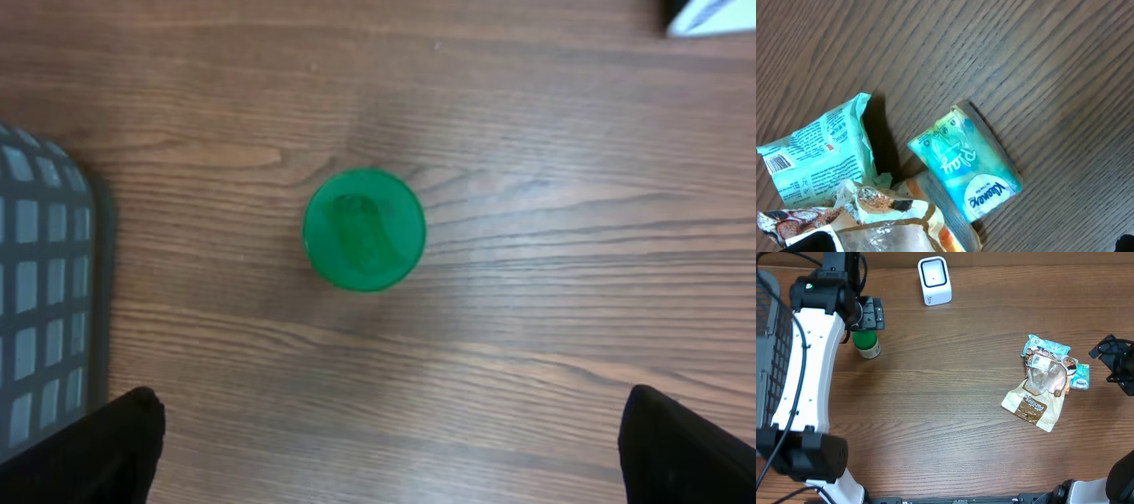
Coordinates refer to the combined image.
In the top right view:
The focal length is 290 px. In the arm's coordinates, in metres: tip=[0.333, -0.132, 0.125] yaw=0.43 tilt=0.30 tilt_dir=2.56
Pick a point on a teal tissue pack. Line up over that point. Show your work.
Teal tissue pack: at (964, 175)
Going straight down, the gripper lands at: (1002, 167)
Error right in the picture ≈ -0.025 m
Error up in the picture ≈ -0.007 m
Picture right, in the arm's axes = (cos(yaw), sin(yaw)) = (cos(0.43), sin(0.43)) = (0.909, 0.417)
Picture up, in the arm's axes = (-sin(yaw), cos(yaw)) = (-0.417, 0.909)
Move = error right × picture right + error up × picture up = -0.025 × (0.909, 0.417) + (-0.007) × (-0.417, 0.909) = (-0.020, -0.017) m
New position = tip + move = (0.333, -0.132) + (-0.020, -0.017) = (0.313, -0.149) m
Distance to move = √((-0.020)² + (-0.017)²) = 0.026 m
Lined up already (within 0.02 m)? 0.026 ≥ 0.02, so no
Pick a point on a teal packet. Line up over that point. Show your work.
Teal packet: at (813, 151)
Going straight down, the gripper lands at: (1002, 167)
Error right in the picture ≈ -0.148 m
Error up in the picture ≈ 0.003 m
Picture right, in the arm's axes = (cos(yaw), sin(yaw)) = (cos(0.43), sin(0.43)) = (0.909, 0.417)
Picture up, in the arm's axes = (-sin(yaw), cos(yaw)) = (-0.417, 0.909)
Move = error right × picture right + error up × picture up = -0.148 × (0.909, 0.417) + 0.003 × (-0.417, 0.909) = (-0.136, -0.059) m
New position = tip + move = (0.333, -0.132) + (-0.136, -0.059) = (0.197, -0.191) m
Distance to move = √((-0.136)² + (-0.059)²) = 0.148 m
Lined up already (within 0.02 m)? 0.148 ≥ 0.02, so no
